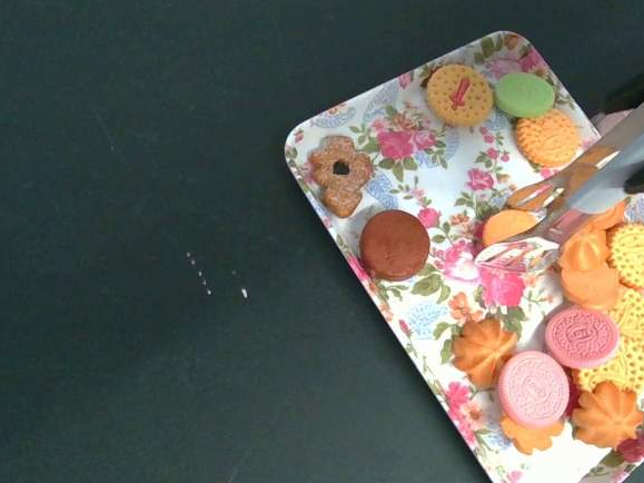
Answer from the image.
1. If air were blown at the flower-patterned rectangular tray @ (451, 170) from the outside inward toward the photo's middle, which way would the flower-patterned rectangular tray @ (451, 170) be pushed, left or right?
Left
2. In a horizontally flipped print of this photo, which half, right or left, should you tell a friend to check for the orange cookie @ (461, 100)?
Left
3. If air were blown at the flower-patterned rectangular tray @ (451, 170) from the photo's middle outward, which way would the flower-patterned rectangular tray @ (451, 170) be pushed, right or left?
Right
4. If the orange cookie is the target, which direction of camera turn would correct the aim, right or left?
Right
